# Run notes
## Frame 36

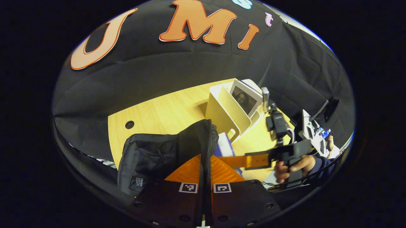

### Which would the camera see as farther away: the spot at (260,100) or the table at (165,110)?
The table at (165,110).

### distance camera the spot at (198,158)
4.9 in.

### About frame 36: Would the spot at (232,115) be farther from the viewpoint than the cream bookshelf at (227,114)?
Yes.

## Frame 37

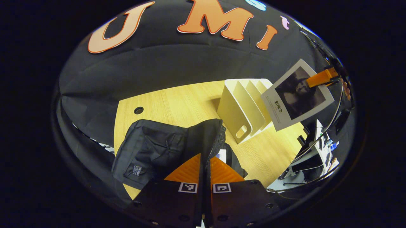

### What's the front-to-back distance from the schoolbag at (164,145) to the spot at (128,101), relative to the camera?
5.9 in.

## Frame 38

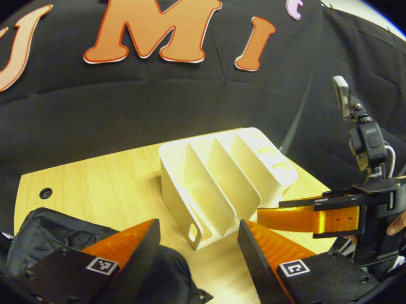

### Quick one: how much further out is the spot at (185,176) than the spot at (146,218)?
2.9 in.

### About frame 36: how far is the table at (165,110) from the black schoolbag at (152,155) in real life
11.1 in.

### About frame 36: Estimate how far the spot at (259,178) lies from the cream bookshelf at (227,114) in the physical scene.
15.4 in.

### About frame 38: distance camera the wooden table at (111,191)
17.5 in.

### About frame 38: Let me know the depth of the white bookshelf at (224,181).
18.2 in.

